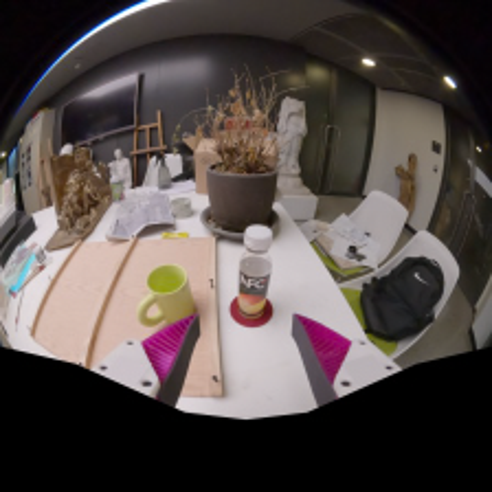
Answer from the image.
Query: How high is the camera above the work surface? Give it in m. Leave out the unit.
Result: 0.330
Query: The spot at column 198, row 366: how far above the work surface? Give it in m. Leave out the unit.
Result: 0.000
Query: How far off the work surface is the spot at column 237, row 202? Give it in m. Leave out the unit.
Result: 0.117
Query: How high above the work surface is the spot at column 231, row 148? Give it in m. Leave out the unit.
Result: 0.263
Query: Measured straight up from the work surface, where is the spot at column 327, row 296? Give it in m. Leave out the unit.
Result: 0.000
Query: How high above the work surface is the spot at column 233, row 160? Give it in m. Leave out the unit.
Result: 0.226
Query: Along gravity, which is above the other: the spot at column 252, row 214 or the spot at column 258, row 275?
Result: spot at column 258, row 275
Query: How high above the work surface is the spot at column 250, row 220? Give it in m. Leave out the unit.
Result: 0.058
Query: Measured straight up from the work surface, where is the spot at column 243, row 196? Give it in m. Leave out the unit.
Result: 0.136
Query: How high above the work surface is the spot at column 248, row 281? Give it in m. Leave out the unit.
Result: 0.112
